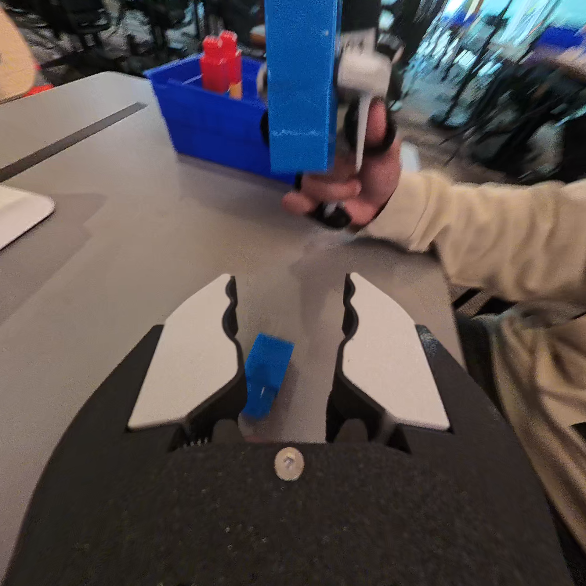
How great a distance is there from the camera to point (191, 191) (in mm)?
355

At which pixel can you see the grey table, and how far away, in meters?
[127,253], 0.272 meters

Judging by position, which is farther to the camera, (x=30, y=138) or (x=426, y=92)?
(x=426, y=92)

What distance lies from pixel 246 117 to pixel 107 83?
1.540ft

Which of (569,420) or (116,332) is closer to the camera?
(116,332)

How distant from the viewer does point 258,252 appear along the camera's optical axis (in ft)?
0.989

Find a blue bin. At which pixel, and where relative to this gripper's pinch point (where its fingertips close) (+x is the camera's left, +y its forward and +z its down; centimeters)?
(206, 117), offset (12.2, 20.6, -24.0)

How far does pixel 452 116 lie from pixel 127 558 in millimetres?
4638

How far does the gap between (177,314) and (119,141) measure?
0.475 meters

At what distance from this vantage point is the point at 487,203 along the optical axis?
32.2 centimetres

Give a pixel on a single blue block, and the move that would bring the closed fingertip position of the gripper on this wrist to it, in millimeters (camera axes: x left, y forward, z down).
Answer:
(268, 375), offset (17, 40, 71)

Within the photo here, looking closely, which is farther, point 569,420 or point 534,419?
point 534,419

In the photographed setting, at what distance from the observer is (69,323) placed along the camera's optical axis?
217 mm

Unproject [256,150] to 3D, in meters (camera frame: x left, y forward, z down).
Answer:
(0.055, 0.370, -0.214)

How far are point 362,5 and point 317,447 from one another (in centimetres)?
30.0

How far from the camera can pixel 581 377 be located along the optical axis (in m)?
0.315

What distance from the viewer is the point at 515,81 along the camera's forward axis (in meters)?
2.342

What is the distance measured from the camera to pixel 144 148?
40.6cm

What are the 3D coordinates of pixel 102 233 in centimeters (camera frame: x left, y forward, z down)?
(22.0, 28.4, -6.8)

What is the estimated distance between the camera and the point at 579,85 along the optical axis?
4.909ft
